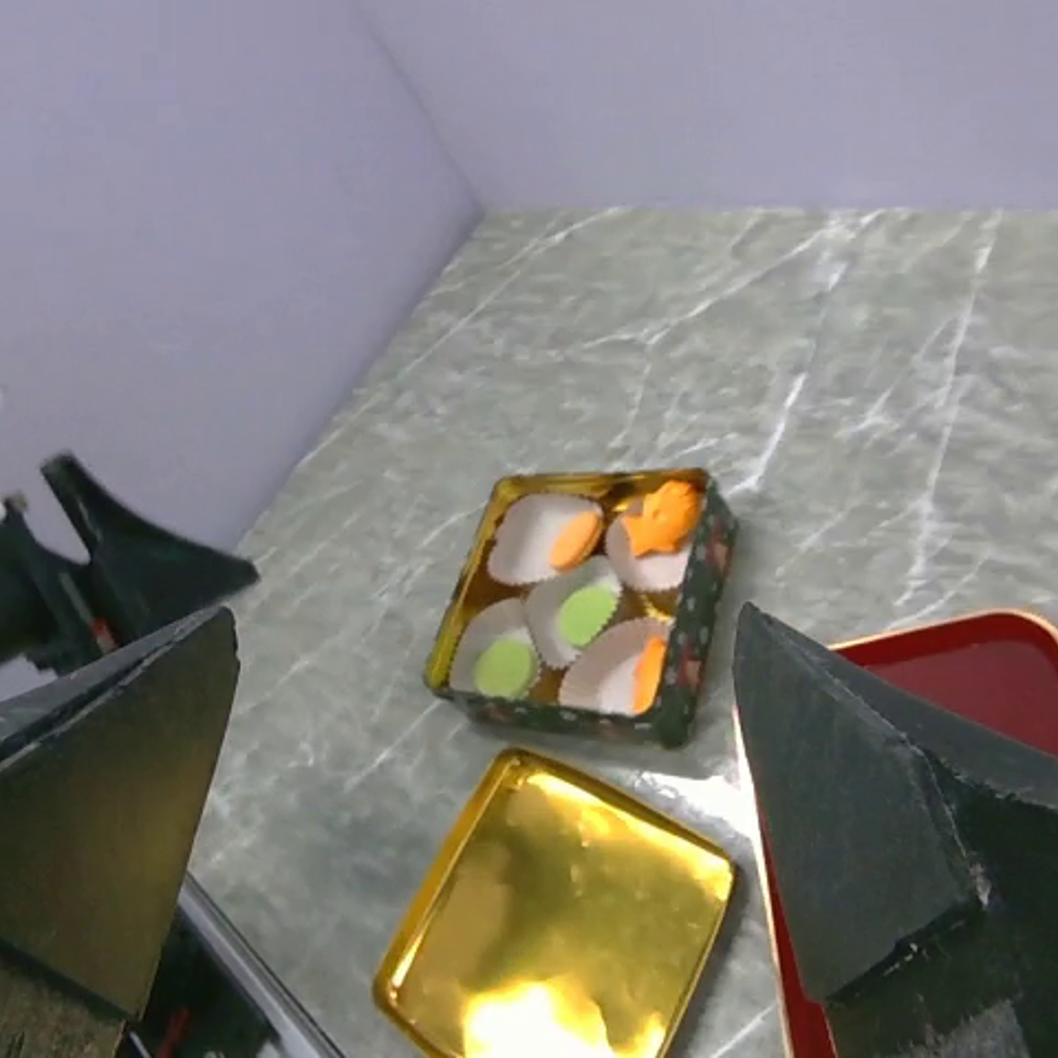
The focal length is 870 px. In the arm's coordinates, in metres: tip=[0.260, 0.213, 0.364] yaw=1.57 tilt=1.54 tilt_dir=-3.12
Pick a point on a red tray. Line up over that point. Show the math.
Red tray: pixel (995, 666)
Spot straight below the gripper: (895, 979)
Error right in the image ≈ 0.085 m
Error up in the image ≈ 0.139 m
Image right, in the arm's axes = (cos(yaw), sin(yaw)) = (cos(1.57), sin(1.57)) = (0.001, 1.000)
Image up, in the arm's axes = (-sin(yaw), cos(yaw)) = (-1.000, 0.001)
Move = error right × image right + error up × image up = 0.085 × (0.001, 1.000) + 0.139 × (-1.000, 0.001) = (-0.139, 0.085) m
Target = tip + move = (0.260, 0.213) + (-0.139, 0.085) = (0.121, 0.298) m
Length of the move = √((-0.139)² + 0.085²) = 0.163 m
Lined up already (within 0.02 m)? 0.163 ≥ 0.02, so no
